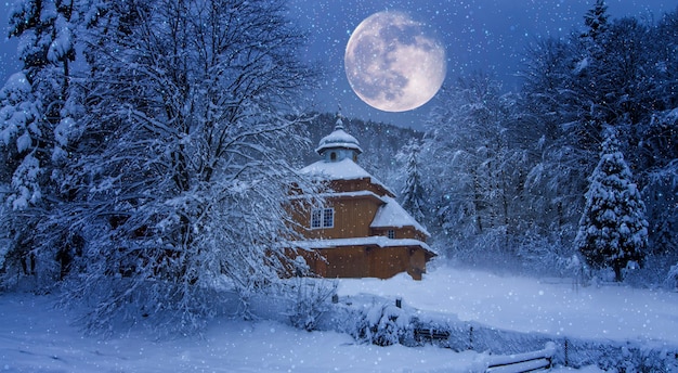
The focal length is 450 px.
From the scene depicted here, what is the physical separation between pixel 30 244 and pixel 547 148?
101 ft

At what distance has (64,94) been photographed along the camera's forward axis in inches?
757

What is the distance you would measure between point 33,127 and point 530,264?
30.1 meters

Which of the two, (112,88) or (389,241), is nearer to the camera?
(112,88)

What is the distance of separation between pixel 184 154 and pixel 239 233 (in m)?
3.05

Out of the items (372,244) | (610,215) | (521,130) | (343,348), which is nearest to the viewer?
(343,348)

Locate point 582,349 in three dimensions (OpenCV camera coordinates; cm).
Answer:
(683, 458, 1270)

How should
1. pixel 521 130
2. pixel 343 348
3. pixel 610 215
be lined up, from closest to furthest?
pixel 343 348 < pixel 610 215 < pixel 521 130

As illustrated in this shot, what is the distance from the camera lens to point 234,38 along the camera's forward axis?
15.2 m

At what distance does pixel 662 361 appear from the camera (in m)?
11.6

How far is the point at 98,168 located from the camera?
13391 mm

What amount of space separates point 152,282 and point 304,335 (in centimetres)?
486

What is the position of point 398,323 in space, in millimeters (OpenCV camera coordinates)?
(1798, 4174, 13773)

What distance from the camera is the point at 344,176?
100 ft

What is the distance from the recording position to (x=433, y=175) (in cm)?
4406

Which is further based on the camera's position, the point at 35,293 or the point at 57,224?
the point at 35,293

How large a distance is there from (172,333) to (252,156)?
6.35 m

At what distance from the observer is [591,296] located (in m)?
23.0

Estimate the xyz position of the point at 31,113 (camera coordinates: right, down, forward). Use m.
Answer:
(-12.45, -2.96, 18.33)

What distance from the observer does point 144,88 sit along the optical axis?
1461 centimetres

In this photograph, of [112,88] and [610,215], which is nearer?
[112,88]

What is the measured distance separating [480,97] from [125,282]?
3450cm

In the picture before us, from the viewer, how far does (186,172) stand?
14.7m
